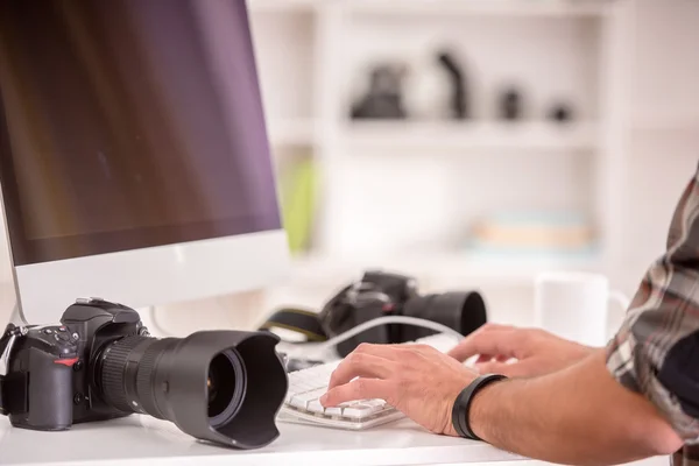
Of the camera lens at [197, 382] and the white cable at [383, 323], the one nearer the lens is the camera lens.
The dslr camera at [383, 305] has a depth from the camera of 1.63 m.
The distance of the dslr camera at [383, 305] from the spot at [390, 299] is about 0.03 m.
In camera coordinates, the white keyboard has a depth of 1.33 m.
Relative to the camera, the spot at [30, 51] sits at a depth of 1.39 m.
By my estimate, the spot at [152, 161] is 1.51 m from the camera.
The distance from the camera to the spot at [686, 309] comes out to 1.17 m.
